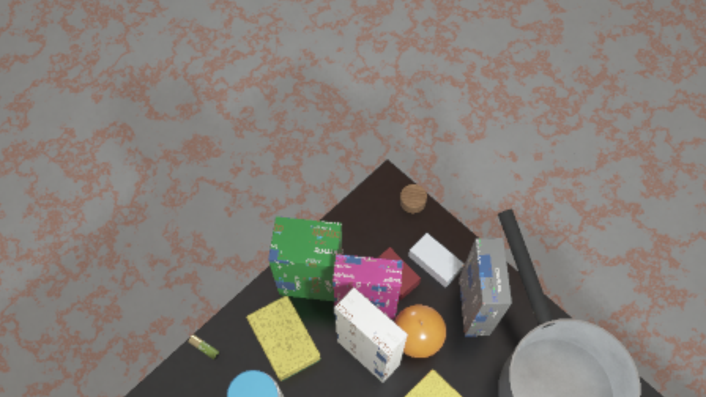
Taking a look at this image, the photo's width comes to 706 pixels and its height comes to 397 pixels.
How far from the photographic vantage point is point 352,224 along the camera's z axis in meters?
1.165

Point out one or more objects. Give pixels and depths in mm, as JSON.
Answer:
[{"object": "box", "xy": [435, 260], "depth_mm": 1109}]

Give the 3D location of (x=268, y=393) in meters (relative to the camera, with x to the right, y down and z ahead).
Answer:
(-0.112, 0.260, 0.938)

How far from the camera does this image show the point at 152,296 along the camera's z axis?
2.049 meters

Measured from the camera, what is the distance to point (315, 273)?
3.279 feet

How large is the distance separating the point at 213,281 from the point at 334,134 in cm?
59.7

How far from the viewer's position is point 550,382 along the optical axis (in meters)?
1.051

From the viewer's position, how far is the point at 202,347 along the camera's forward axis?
1.063 metres

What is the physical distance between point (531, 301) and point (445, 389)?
0.574 feet

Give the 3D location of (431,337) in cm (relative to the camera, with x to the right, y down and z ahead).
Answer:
(11.0, 19.9, 101.7)

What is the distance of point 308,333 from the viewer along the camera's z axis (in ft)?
3.465

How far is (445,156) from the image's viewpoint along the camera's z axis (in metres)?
2.243

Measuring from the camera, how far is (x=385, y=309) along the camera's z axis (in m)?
1.035
